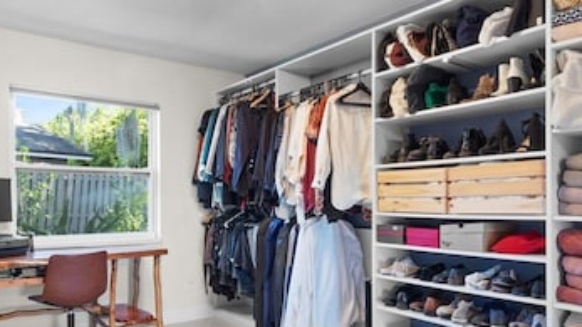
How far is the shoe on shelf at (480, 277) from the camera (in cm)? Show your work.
Opposite edges: (464, 279), (501, 267)
True size ≈ 20.7 cm
Apparent size = √((501 − 464)² + (279 − 267)²) = 39 px
Focal length ≈ 470 px
Depth = focal length × true size / apparent size = 470 × 20.7 / 39 = 249.5 cm
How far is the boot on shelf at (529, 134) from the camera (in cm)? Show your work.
Opposite edges: (533, 113), (533, 151)
True size ≈ 18.3 cm
Apparent size = 151 − 113 = 38 px
Depth = focal length × true size / apparent size = 470 × 18.3 / 38 = 226.3 cm
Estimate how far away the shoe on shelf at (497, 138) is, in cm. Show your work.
Opposite edges: (501, 119), (501, 154)
True size ≈ 17.8 cm
Apparent size = 154 − 119 = 35 px
Depth = focal length × true size / apparent size = 470 × 17.8 / 35 = 239.0 cm
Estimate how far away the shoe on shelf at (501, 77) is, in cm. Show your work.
Opposite edges: (504, 62), (498, 96)
True size ≈ 17.1 cm
Apparent size = √((504 − 498)² + (96 − 62)²) = 35 px
Depth = focal length × true size / apparent size = 470 × 17.1 / 35 = 229.6 cm
